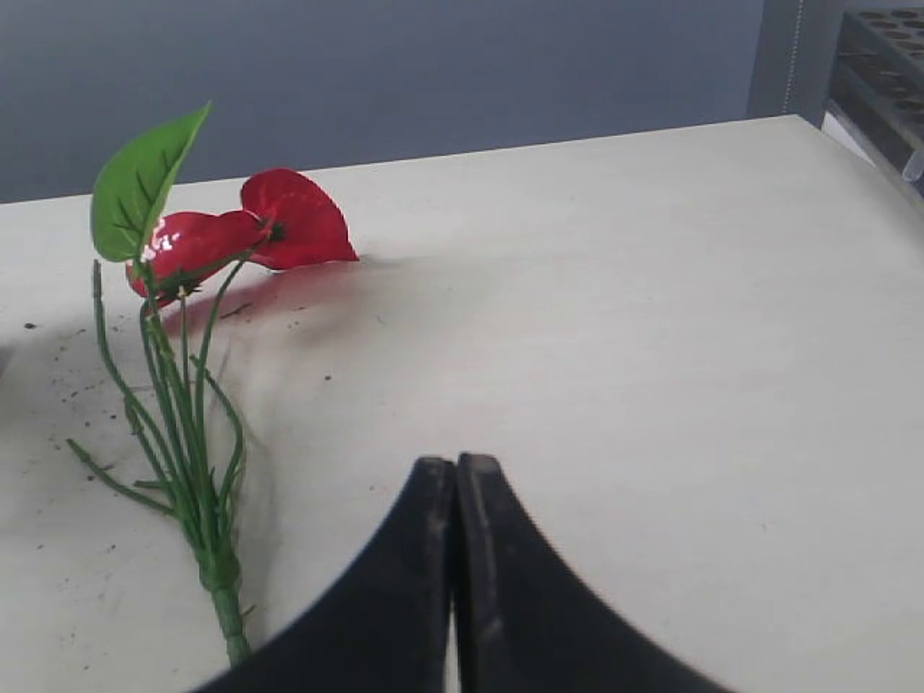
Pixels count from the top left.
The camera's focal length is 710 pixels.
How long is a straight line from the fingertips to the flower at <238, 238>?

371 millimetres

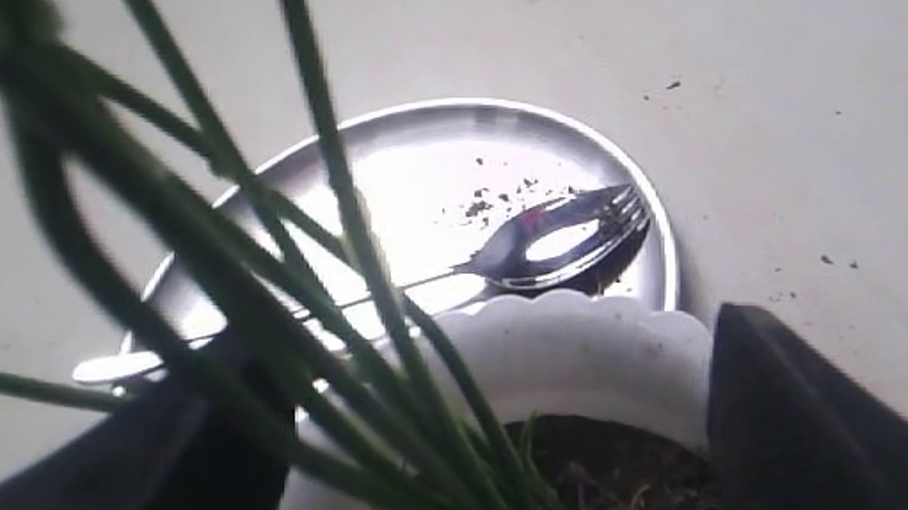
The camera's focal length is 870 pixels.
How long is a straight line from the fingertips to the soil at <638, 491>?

91 millimetres

